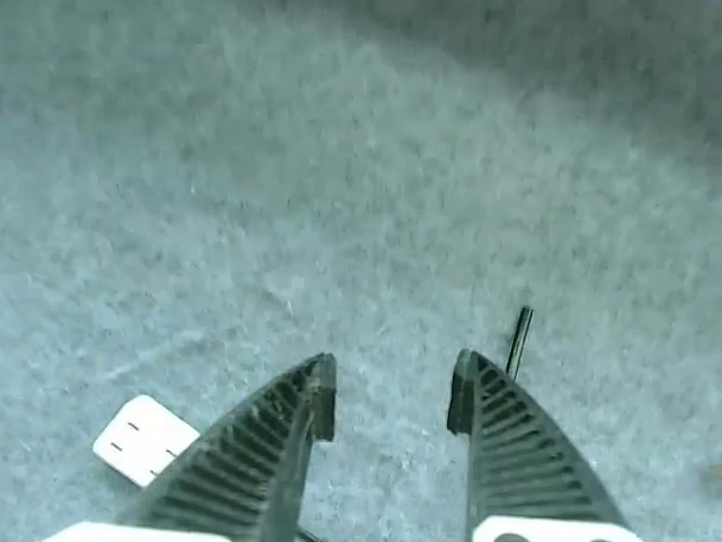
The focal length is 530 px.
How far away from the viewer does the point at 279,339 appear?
271 millimetres

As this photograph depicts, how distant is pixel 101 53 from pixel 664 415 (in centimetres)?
34.8

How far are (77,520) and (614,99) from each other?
1.141ft

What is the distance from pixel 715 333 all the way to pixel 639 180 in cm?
8.7

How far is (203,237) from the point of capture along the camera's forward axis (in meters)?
0.28

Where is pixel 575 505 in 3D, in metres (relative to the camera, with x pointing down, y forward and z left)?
(0.036, 0.081, -0.033)

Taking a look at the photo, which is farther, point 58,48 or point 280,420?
point 58,48

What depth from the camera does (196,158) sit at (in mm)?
283

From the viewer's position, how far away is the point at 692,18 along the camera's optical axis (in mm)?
292

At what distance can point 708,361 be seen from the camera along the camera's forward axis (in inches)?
10.55

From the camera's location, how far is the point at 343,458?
0.868 ft

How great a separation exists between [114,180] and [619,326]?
0.886 feet

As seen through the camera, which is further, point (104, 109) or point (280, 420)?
point (104, 109)

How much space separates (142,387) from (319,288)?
0.327 ft

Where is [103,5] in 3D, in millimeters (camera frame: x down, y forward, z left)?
(-144, 296, 140)

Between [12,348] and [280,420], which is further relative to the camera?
[12,348]

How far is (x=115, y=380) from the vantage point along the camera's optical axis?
10.61 inches

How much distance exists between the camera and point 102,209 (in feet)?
0.92

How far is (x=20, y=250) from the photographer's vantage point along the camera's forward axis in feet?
0.91

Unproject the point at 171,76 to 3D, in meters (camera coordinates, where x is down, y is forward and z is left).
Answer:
(-0.103, 0.289, 0.101)

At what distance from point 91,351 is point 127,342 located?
0.02 m
